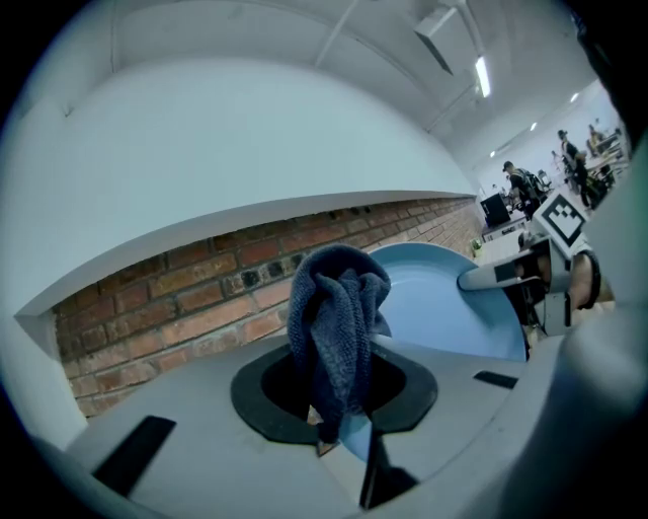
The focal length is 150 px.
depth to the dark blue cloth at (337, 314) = 7cm
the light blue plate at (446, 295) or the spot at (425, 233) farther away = The spot at (425, 233)
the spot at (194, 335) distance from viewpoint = 26cm
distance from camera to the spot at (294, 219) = 46cm
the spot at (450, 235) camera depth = 99cm
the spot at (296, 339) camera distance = 8cm
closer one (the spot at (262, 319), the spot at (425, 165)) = The spot at (262, 319)
